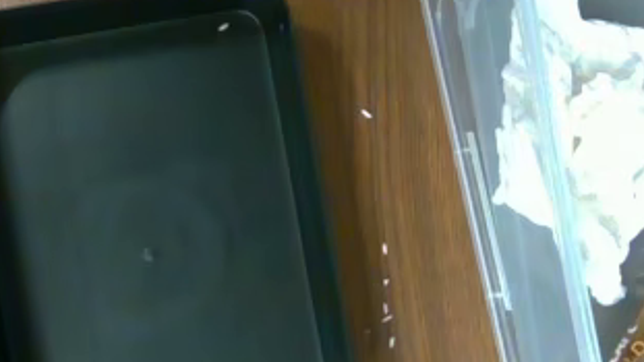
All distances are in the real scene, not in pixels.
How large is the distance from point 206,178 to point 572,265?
0.627ft

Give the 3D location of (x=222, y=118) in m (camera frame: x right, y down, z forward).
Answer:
(-0.056, -0.035, 0.375)

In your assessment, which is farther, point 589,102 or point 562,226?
point 589,102

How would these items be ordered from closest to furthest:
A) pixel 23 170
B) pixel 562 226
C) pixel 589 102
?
1. pixel 562 226
2. pixel 23 170
3. pixel 589 102

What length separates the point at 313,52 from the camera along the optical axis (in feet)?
1.261

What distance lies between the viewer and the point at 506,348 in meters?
0.403

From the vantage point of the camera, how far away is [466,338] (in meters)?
0.401

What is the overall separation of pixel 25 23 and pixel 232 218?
153mm

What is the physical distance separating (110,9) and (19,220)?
0.412 feet

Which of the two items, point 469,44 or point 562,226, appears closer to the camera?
point 562,226

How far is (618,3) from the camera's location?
418 millimetres

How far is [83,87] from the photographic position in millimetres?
361

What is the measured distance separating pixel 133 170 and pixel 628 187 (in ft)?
0.909

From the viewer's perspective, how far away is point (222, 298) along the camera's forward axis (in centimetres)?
37.6

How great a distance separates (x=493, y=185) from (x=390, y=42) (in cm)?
10.0

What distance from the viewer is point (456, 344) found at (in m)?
0.399

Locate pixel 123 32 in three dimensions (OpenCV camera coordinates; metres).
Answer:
(-0.111, -0.083, 0.365)

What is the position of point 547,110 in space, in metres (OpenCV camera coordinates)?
(0.098, -0.031, 0.305)

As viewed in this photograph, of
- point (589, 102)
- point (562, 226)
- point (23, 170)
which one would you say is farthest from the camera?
point (589, 102)

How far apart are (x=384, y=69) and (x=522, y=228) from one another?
11.7cm

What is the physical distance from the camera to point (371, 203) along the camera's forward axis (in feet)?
1.280

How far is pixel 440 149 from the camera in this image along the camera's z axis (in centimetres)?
39.8

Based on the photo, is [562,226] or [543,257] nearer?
[562,226]
